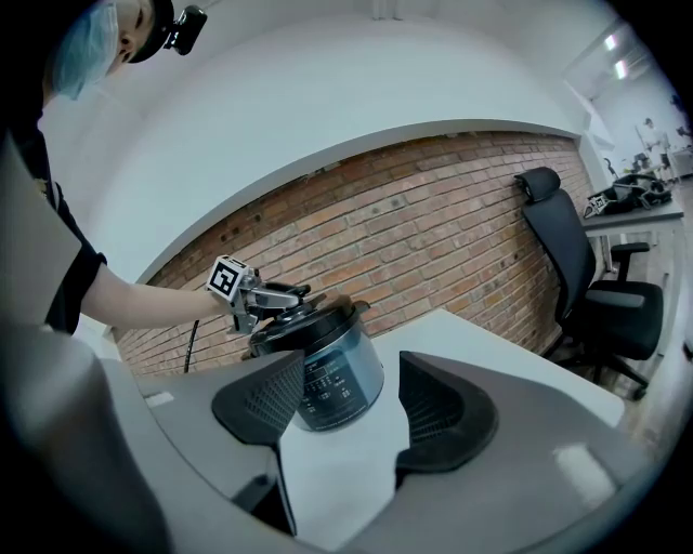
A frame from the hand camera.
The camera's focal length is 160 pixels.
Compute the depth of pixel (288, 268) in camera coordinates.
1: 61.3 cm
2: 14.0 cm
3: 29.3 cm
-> 1
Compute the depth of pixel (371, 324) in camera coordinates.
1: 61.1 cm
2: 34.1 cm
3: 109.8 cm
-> 1
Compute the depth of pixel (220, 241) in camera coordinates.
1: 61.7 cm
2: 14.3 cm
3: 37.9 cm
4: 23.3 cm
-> 1
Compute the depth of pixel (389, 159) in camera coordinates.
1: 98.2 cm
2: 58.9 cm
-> 2
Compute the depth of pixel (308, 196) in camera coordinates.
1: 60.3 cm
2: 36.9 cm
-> 1
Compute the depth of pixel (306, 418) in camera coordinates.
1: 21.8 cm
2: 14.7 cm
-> 1
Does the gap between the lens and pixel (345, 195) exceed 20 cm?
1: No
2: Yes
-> 2
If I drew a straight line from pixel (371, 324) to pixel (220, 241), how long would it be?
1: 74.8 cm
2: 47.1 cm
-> 1
